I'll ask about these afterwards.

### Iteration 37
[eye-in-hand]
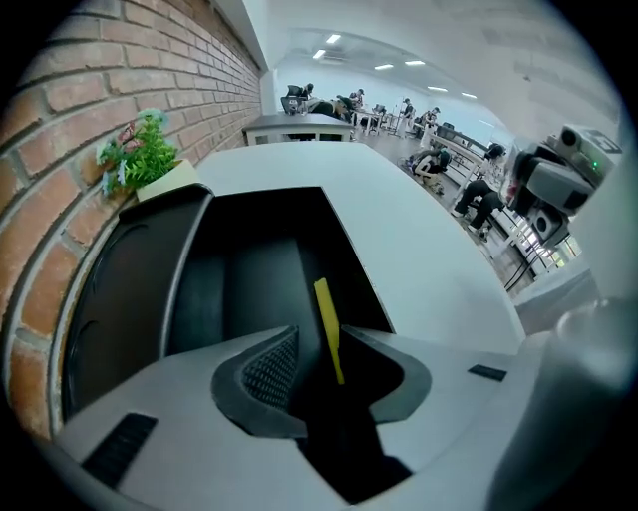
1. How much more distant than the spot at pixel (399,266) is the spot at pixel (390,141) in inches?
125.9 inches
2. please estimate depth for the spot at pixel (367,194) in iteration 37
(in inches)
10.8 inches
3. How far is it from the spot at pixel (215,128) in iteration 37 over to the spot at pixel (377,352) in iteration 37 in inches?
34.8 inches

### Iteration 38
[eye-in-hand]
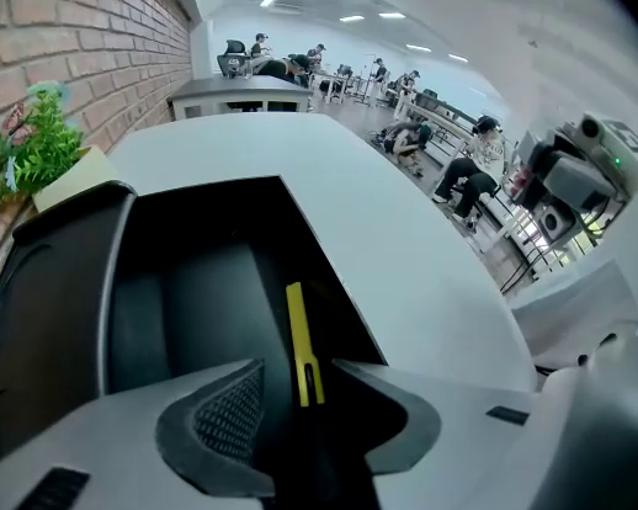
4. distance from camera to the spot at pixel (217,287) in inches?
5.7 inches
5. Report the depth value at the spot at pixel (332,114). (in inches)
126.6 inches
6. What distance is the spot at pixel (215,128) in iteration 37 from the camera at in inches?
19.1 inches
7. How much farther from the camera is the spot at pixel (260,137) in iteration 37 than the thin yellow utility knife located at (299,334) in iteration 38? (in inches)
35.0 inches
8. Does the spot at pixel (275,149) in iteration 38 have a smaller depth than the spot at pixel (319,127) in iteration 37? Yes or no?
yes
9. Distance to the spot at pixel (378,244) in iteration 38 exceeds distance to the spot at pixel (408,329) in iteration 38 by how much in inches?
2.3 inches
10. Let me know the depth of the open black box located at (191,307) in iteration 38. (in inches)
5.0 inches
